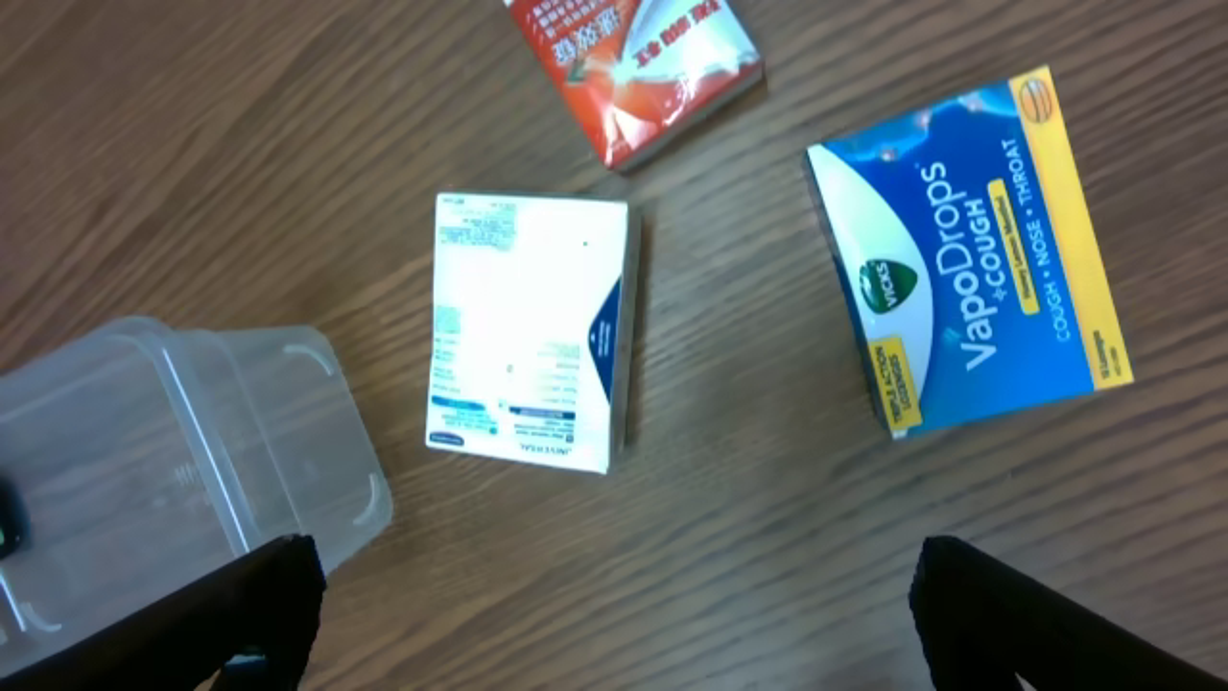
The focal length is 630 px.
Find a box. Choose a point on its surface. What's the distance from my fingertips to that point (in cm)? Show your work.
Where the fingertips would meet: pixel (607, 571), depth ≈ 9.5 cm
Box: pixel (966, 250), depth ≈ 21.6 cm
Forward = object depth - fingertip depth = 21.6 - 9.5 = 12.1 cm
Right of the fingertips ≈ 12.5 cm
Down from the fingertips ≈ -6.7 cm
Total distance = √(forward² + right² + down²) = √(12.1² + 12.5² + (-6.7)²) = 18.6 cm
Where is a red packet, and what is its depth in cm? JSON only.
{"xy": [649, 60], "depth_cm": 23.4}
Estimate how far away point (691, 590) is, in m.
0.285
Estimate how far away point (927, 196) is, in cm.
21.8
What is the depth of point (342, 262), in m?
0.311
